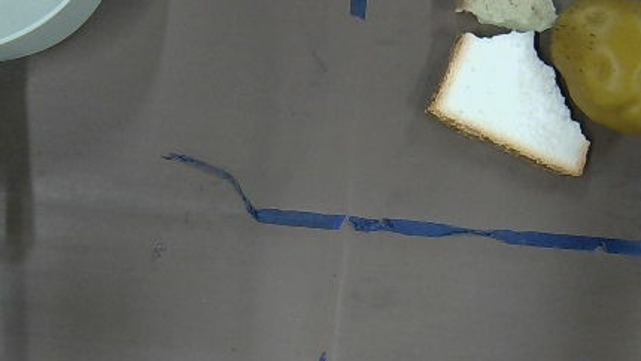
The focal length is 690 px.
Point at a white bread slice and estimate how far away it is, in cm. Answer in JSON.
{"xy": [500, 94], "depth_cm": 44.4}
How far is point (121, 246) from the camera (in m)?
0.46
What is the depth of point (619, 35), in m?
0.41
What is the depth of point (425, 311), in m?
0.47
